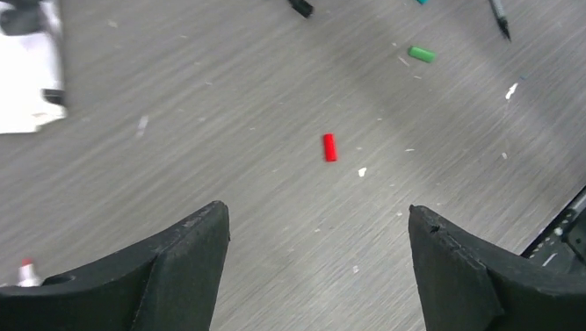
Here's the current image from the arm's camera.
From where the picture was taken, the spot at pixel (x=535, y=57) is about 48.2 centimetres away.
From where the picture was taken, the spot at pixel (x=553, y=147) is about 45.6 centimetres away.
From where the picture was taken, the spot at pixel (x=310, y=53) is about 44.9 centimetres away.
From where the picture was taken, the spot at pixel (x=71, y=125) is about 40.4 centimetres away.
